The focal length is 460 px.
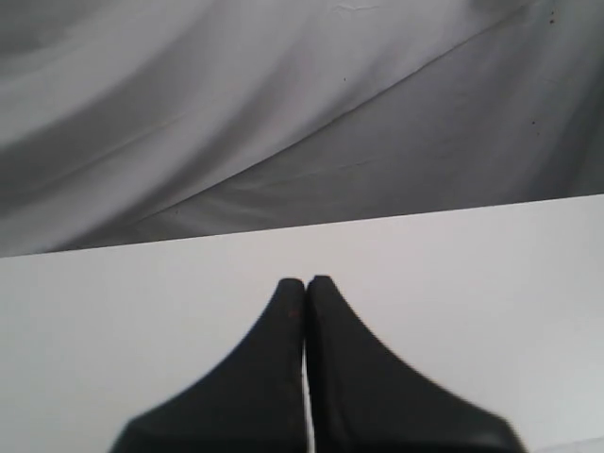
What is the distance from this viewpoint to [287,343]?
0.084 metres

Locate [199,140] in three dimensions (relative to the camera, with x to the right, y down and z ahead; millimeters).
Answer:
(-231, -150, 1068)

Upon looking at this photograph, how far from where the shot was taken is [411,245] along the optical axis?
24.60 inches

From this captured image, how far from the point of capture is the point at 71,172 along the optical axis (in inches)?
42.06

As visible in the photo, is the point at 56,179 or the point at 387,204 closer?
the point at 56,179

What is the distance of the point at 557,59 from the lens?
3.710 feet

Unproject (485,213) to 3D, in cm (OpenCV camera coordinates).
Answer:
(26.6, 1.2, 67.1)

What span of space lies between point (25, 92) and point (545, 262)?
1.000 m

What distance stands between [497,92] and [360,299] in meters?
0.820

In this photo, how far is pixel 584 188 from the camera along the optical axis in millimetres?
1311

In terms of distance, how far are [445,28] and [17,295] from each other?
0.962m

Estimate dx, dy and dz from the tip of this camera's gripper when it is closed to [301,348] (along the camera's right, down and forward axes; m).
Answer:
(-0.001, 0.000, -0.014)

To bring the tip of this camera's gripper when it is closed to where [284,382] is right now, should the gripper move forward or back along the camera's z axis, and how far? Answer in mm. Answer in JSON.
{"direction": "back", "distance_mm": 49}

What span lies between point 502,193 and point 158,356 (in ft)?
3.519

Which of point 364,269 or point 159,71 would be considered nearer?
point 364,269

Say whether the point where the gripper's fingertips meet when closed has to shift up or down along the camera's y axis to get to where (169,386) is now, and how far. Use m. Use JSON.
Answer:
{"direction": "down", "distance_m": 0.150}

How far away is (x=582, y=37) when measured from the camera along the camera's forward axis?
1.114m

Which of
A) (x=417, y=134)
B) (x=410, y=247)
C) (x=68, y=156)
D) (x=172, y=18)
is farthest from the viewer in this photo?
(x=417, y=134)

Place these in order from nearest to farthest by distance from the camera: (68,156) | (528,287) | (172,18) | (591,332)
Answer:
(591,332), (528,287), (172,18), (68,156)

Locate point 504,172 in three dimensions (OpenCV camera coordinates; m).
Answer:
(0.547, -0.090, 1.254)

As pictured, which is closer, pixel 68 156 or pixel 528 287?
pixel 528 287

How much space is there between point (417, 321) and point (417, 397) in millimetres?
470

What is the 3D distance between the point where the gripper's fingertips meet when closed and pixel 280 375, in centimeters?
4.7

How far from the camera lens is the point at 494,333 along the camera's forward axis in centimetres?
48.5

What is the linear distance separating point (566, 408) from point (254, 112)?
828 mm

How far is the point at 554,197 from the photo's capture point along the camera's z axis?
131.5 cm

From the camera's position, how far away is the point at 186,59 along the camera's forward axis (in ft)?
3.183
